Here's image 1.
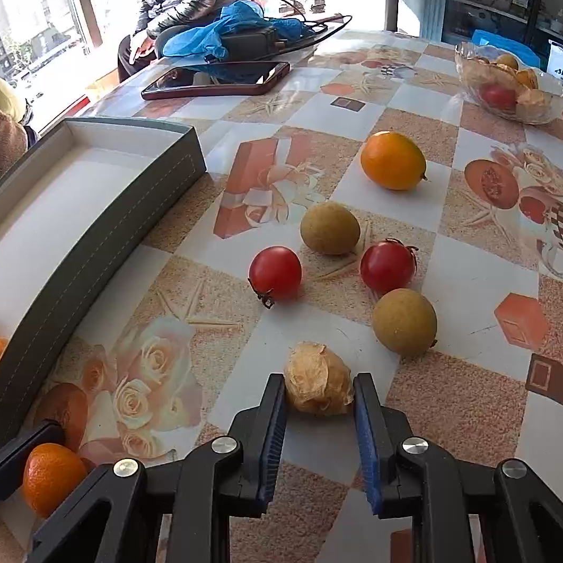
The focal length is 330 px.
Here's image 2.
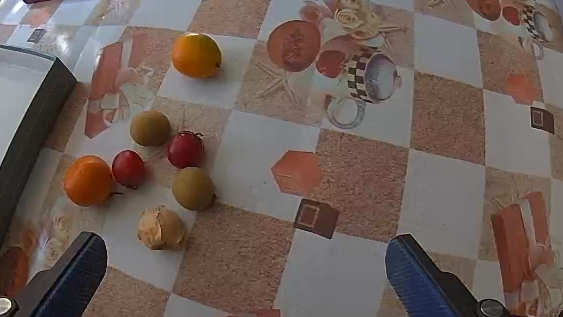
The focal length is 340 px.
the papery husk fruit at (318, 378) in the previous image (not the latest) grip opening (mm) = 23
